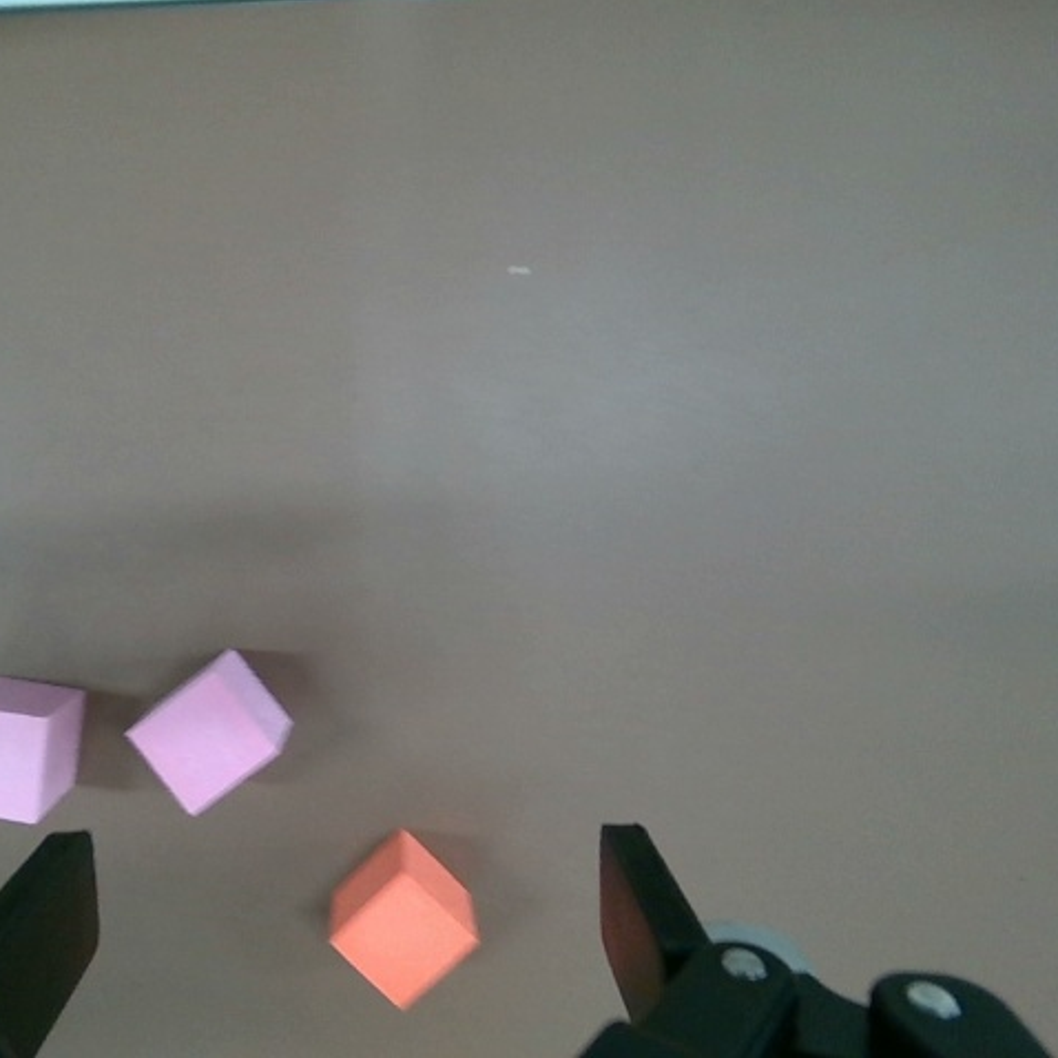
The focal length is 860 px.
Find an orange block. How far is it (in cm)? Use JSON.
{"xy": [406, 924], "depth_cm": 48.8}
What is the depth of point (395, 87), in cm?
50.5
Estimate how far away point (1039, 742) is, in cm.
53.7
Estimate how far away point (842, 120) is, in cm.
50.5
